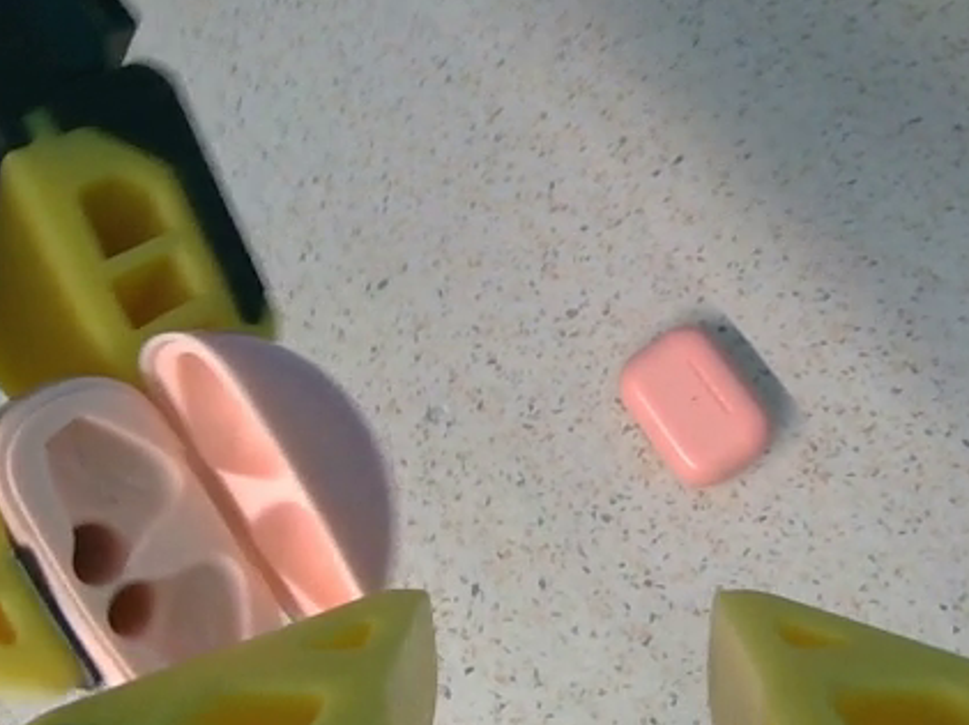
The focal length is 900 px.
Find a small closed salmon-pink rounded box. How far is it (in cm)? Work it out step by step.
Position in the image: (696, 403)
Opposite edges: (647, 346), (741, 469)
Span in pixels = √((741 - 647)² + (469 - 346)²) = 155 px
Actual span ≈ 5.8 cm
Depth = focal length × actual span / span in pixels = 900 × 5.8 / 155 = 33.7 cm
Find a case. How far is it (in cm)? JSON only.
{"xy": [118, 532], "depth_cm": 11.1}
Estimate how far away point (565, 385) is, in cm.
37.3
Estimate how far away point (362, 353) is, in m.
0.39
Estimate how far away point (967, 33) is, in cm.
40.1
